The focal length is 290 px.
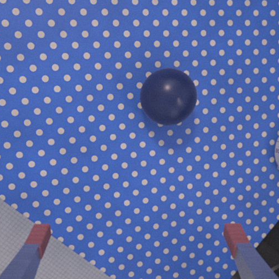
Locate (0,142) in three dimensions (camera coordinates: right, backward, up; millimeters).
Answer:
(-163, -343, -3)

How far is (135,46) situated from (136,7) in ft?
0.151

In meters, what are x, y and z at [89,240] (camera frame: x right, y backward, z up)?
(-0.065, -0.379, -0.131)

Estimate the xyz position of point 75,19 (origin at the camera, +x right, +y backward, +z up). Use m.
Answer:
(-0.075, -0.345, 0.141)

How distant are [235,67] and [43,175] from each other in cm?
28.5

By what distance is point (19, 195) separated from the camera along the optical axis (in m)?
0.354

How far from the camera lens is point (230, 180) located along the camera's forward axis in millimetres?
412

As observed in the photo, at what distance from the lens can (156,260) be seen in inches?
15.82

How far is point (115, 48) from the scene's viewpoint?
14.09 inches

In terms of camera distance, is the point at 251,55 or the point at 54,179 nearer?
the point at 54,179

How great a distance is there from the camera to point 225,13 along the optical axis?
1.253 feet

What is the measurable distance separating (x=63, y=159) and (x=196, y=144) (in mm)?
174

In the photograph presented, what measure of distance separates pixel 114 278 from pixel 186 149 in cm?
19.8

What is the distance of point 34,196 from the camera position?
35.8 cm

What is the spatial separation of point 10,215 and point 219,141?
1074 mm

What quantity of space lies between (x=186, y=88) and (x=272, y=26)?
0.182 meters

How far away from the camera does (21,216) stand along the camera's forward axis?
47.75 inches

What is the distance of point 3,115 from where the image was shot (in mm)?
340

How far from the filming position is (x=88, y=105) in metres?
0.359
